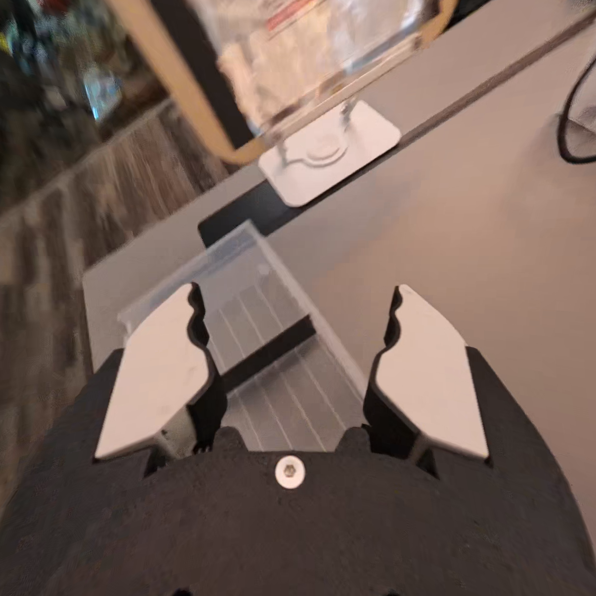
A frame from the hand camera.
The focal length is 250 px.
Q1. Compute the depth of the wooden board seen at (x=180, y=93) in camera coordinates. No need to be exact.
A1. Approximately 26 cm.

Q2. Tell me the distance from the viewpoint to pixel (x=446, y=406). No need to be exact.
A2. 7 cm or so.

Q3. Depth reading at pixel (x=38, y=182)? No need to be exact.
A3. I'd say 231 cm.

